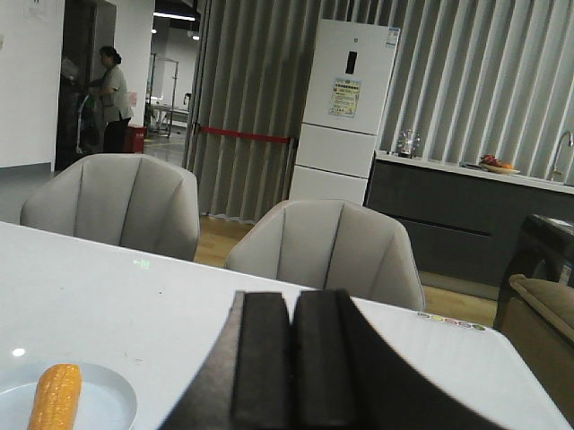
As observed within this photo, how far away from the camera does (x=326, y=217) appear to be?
113.2 centimetres

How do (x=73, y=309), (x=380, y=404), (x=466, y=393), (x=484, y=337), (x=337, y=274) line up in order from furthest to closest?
(x=337, y=274), (x=484, y=337), (x=73, y=309), (x=466, y=393), (x=380, y=404)

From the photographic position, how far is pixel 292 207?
3.712 ft

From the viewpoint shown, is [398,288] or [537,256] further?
[537,256]

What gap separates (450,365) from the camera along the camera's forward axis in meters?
0.74

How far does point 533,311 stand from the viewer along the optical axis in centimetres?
148.8

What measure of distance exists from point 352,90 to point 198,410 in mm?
3171

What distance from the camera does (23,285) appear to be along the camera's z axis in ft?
2.53

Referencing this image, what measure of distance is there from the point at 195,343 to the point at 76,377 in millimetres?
202

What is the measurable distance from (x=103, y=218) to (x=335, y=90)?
87.07 inches

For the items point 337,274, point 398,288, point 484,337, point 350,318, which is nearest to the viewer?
point 350,318

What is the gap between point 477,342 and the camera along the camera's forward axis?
2.774 feet

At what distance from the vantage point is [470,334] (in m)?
0.87

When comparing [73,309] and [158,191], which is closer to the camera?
[73,309]

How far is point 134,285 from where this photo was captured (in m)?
0.84

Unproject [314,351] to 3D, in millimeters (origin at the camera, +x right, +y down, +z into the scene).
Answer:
(6, 31, 92)

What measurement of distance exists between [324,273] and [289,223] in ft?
0.51

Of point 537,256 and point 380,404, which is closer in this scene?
point 380,404

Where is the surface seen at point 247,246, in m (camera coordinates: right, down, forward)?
(-0.088, 0.102, 1.068)

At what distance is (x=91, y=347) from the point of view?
0.63 m

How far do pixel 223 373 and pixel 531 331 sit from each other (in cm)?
164.2

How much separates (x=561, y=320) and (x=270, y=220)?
0.94 metres

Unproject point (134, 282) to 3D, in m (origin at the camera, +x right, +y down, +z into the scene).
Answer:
(-0.288, 0.151, 0.855)
